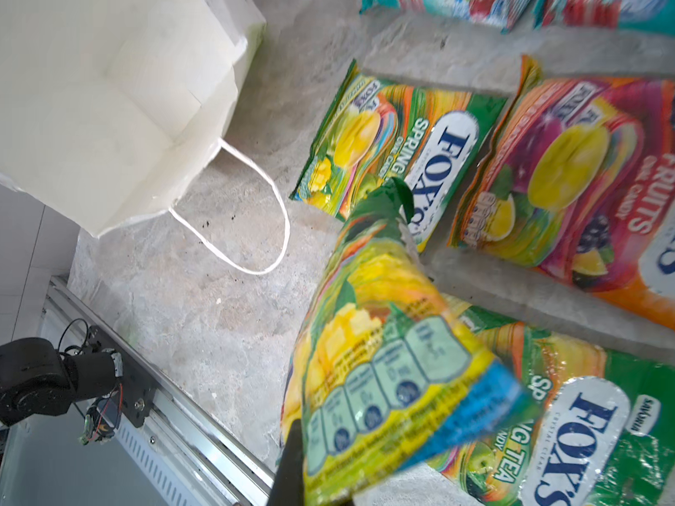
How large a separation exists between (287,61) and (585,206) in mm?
333

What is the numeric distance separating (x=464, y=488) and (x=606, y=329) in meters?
0.144

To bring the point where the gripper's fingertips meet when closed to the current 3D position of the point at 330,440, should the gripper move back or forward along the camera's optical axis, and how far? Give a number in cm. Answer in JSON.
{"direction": "back", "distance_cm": 2.2}

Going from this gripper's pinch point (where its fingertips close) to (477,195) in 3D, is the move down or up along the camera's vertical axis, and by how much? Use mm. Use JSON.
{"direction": "up", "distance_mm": 95}

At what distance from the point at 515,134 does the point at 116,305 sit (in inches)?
22.77

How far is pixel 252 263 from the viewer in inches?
13.40

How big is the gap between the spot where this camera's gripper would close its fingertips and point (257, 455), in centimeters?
27.7

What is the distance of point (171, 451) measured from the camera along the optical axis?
0.348m

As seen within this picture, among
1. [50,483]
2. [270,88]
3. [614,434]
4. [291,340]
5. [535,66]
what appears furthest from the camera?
[50,483]

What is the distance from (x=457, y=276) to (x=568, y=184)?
9.0cm

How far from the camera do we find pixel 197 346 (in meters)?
0.361

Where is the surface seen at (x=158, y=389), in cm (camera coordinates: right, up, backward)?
(-26.2, -18.7, -38.0)

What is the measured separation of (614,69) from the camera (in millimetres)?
231

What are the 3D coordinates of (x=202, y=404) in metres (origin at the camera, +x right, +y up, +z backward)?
(-0.177, -0.185, -0.345)

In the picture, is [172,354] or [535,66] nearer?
[535,66]

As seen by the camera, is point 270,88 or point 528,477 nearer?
point 528,477

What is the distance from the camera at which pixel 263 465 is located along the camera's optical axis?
298mm

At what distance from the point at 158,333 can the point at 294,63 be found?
1.292ft

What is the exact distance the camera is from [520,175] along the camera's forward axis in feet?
0.692

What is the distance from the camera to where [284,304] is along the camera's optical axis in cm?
31.4

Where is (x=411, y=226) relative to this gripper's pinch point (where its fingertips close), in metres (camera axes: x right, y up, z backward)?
(0.071, 0.075, -0.154)

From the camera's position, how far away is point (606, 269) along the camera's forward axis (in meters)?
0.195

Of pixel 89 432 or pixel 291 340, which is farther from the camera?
pixel 89 432

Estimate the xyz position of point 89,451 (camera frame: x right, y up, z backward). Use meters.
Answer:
(-0.425, -0.317, -0.425)

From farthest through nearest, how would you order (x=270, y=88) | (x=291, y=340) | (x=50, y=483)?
(x=50, y=483) → (x=270, y=88) → (x=291, y=340)

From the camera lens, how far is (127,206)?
0.253m

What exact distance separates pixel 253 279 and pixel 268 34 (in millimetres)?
298
